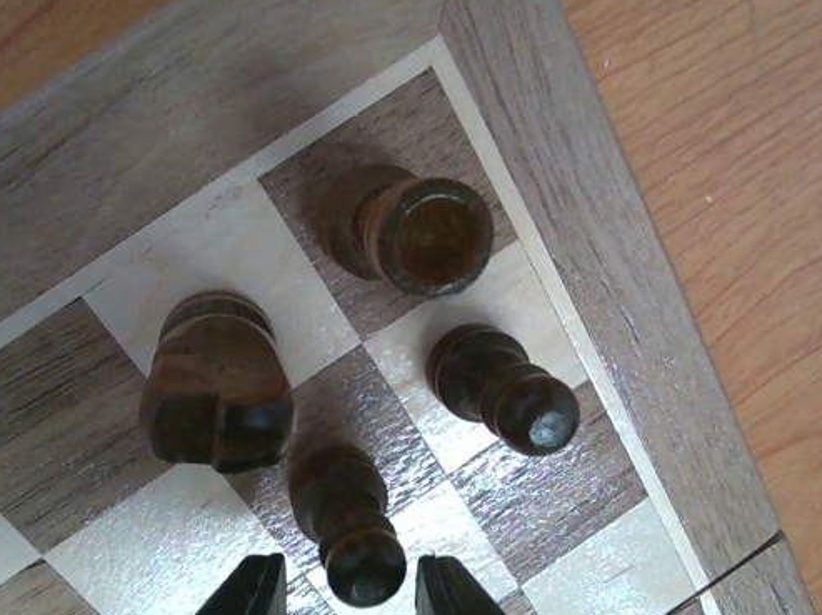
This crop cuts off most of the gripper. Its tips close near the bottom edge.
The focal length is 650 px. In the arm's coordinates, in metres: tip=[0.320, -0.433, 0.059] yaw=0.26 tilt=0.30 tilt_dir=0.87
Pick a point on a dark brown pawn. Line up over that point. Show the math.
Dark brown pawn: at (339, 494)
Spot straight below the gripper: (353, 595)
Offset right in the picture ≈ -0.001 m
Offset up in the picture ≈ 0.013 m
Picture right, in the arm's axes = (cos(yaw), sin(yaw)) = (cos(0.26), sin(0.26)) = (0.966, 0.257)
Picture up, in the arm's axes = (-sin(yaw), cos(yaw)) = (-0.257, 0.966)
Move = offset right × picture right + offset up × picture up = -0.001 × (0.966, 0.257) + 0.013 × (-0.257, 0.966) = (-0.004, 0.012) m
Target = tip + move = (0.320, -0.433) + (-0.004, 0.012) = (0.316, -0.421) m
Distance to move = √((-0.004)² + 0.012²) = 0.013 m
Lined up already (within 0.02 m)? 0.013 < 0.02, so yes
